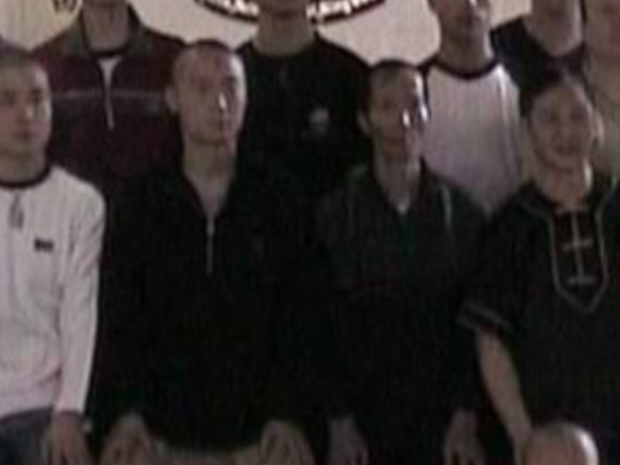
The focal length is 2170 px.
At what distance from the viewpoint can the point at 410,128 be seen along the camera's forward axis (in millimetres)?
3527

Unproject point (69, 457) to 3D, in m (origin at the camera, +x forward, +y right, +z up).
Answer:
(3.54, -0.39, -0.36)

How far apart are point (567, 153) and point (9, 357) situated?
3.20 ft

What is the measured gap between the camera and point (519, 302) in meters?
3.54

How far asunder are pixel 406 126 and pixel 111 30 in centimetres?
56

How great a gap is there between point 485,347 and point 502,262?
0.46 feet

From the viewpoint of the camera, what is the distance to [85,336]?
11.5 feet

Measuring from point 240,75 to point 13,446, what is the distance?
72cm

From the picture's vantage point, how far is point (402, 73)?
3.54m

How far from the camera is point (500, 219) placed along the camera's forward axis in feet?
11.7

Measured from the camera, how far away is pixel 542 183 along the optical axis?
11.7ft

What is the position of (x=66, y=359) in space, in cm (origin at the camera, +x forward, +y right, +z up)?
(354, -40, -21)

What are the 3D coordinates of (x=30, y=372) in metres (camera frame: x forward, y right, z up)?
(3.57, -0.46, -0.23)

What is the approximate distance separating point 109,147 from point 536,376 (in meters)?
0.80

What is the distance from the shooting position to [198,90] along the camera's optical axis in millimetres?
3464

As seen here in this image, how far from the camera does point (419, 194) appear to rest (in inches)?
140

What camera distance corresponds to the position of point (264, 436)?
139 inches

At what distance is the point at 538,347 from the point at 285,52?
65cm
